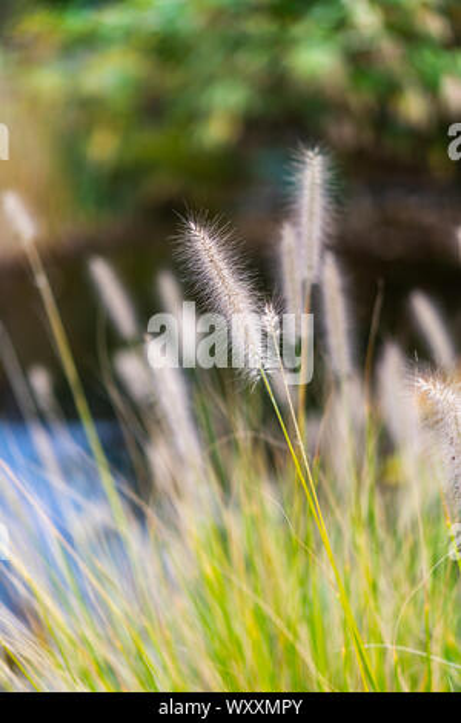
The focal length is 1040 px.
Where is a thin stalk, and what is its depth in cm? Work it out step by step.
Location: (323, 533)
Opposite edges: (262, 369), (372, 686)
Apparent size = √((372 - 262)² + (686 - 369)²) = 336 px
Actual size ≈ 20.0 cm
Depth = focal length · actual size / apparent size = 1040 · 20.0 / 336 = 61.9 cm
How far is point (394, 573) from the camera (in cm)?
81.6
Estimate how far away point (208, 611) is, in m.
0.774
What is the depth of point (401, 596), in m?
0.787
